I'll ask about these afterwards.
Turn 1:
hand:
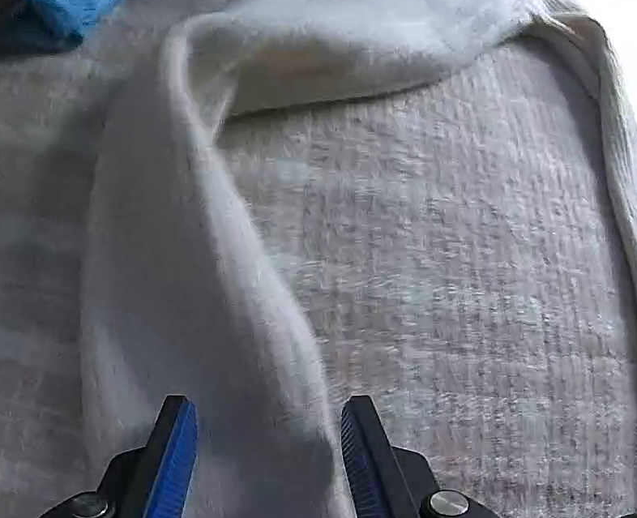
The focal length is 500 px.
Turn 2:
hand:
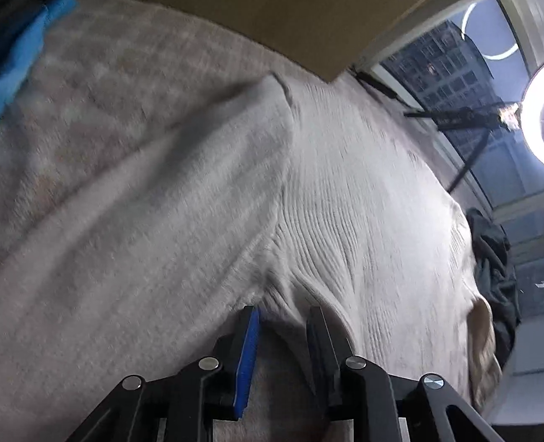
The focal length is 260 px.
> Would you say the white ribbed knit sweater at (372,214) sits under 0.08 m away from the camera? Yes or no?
No.
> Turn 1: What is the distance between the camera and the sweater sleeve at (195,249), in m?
0.130 m.
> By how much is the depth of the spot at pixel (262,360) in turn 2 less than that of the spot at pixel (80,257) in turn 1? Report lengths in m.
0.029 m.
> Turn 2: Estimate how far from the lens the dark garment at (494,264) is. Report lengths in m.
0.360 m.
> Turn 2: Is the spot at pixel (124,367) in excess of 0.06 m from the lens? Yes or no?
Yes.
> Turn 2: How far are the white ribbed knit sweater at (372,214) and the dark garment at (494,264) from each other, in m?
0.391 m.
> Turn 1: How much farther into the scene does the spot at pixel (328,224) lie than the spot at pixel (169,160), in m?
0.029 m.
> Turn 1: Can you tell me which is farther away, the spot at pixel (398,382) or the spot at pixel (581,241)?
The spot at pixel (581,241).
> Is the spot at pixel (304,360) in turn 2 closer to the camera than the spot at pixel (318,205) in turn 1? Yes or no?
Yes.
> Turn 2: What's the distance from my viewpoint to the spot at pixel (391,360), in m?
0.158 m.
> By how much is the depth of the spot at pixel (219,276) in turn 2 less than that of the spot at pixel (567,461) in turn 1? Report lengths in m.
0.030 m.
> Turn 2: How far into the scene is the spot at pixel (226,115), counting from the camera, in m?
0.158 m.
